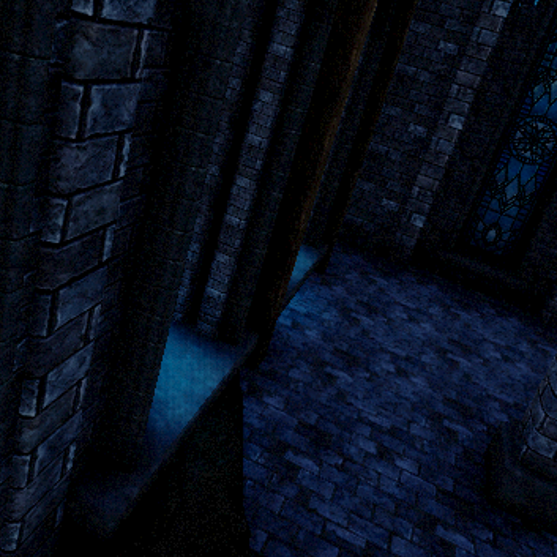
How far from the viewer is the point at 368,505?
16.2 feet

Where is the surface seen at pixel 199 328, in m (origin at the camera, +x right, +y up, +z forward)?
(-0.77, -0.47, 5.26)

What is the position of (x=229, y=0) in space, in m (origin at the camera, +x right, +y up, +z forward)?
(-0.24, 1.38, 2.33)

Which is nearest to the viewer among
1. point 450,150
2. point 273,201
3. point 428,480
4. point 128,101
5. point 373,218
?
point 128,101

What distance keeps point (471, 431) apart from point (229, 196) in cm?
403

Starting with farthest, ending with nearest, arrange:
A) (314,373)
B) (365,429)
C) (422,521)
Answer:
(314,373) → (365,429) → (422,521)

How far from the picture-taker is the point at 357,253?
9.77 metres

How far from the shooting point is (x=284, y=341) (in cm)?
674

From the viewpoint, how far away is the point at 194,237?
191 inches

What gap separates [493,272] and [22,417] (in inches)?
333

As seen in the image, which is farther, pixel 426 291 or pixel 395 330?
pixel 426 291

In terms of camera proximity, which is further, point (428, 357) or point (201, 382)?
point (428, 357)

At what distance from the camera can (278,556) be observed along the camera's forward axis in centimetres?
435

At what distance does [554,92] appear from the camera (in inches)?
318

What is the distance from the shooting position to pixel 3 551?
318 centimetres

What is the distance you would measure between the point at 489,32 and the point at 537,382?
218 inches

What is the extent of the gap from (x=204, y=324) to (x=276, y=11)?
3.02m

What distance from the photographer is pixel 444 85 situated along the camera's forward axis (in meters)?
8.26

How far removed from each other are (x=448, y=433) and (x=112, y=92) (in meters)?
5.41

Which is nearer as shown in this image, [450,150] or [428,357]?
[428,357]

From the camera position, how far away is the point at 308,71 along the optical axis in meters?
4.00

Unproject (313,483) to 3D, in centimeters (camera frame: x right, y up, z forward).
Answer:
(34, -183, 500)

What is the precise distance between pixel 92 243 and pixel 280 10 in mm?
2508
